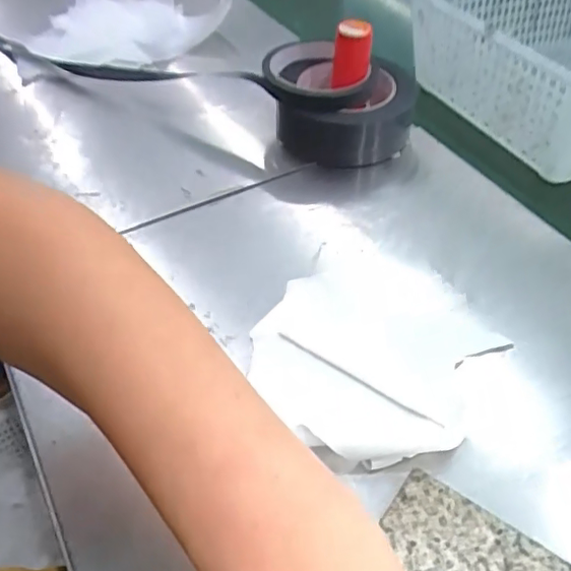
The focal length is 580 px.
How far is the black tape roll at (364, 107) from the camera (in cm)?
52.7
